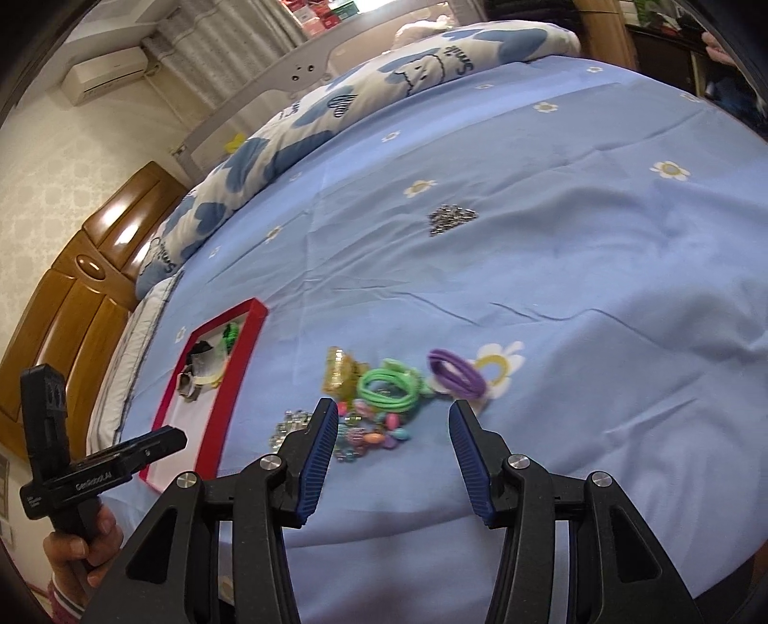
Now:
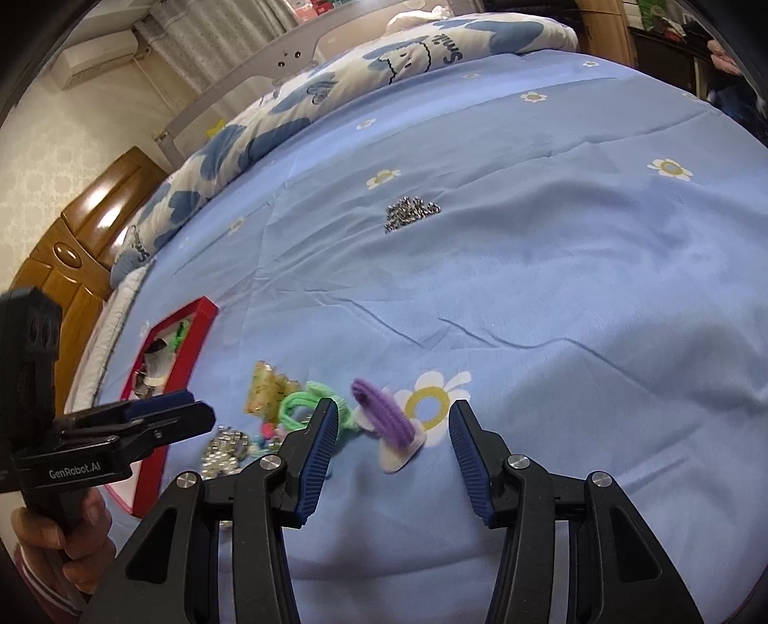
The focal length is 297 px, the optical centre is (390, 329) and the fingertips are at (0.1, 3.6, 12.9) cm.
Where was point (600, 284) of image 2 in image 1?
[617, 270]
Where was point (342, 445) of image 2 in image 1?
[416, 410]
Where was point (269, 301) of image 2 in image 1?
[325, 299]
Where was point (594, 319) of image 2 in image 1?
[613, 295]
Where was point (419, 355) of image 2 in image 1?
[477, 332]
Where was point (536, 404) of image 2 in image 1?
[575, 359]
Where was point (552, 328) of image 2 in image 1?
[582, 304]
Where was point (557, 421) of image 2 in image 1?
[592, 370]
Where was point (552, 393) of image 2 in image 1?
[586, 350]
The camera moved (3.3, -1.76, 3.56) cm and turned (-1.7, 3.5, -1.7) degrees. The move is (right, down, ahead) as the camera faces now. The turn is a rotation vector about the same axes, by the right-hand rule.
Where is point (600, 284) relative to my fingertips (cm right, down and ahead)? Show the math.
Same point in image 1: (617, 270)
Lens distortion: too large to triangulate
Estimated depth ≈ 14.2 cm
Right of the camera ≈ 12.5 cm
Down from the camera ≈ -2.7 cm
From the fingertips = (right, down, depth) − fingertips = (12.5, -2.7, 14.2) − (0.1, 3.6, 12.9) = (12.4, -6.3, 1.3) cm
Would the fingertips close on that exact spot? no
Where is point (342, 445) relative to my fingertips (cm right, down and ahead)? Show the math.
Same point in image 1: (416, 410)
Lens distortion: too large to triangulate
Estimated depth ≈ 16.3 cm
Right of the camera ≈ -2.9 cm
Down from the camera ≈ 6.8 cm
From the fingertips = (right, down, depth) − fingertips = (-2.9, 6.8, 16.3) − (0.1, 3.6, 12.9) = (-3.0, 3.2, 3.4) cm
Would the fingertips close on that exact spot? no
